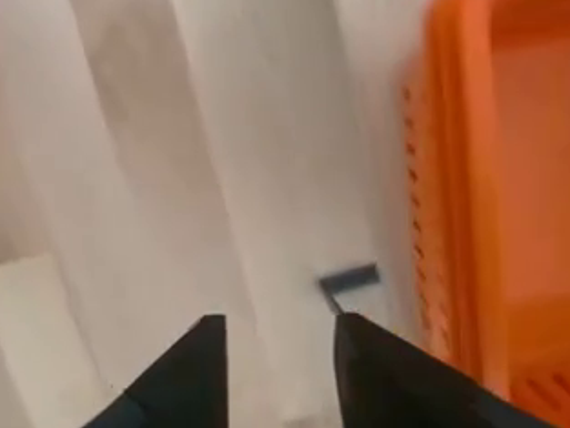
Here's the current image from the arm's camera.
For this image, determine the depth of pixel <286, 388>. Approximately 0.345 meters.
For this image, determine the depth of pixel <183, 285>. Approximately 0.322 meters.
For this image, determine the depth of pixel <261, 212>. Approximately 0.323 meters.
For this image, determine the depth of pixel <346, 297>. Approximately 0.340 meters.
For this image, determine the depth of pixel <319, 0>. Approximately 0.307 meters.
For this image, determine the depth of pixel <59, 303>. Approximately 0.312 meters.
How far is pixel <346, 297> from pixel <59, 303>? Approximately 0.162 meters.
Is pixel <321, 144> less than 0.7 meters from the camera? Yes.
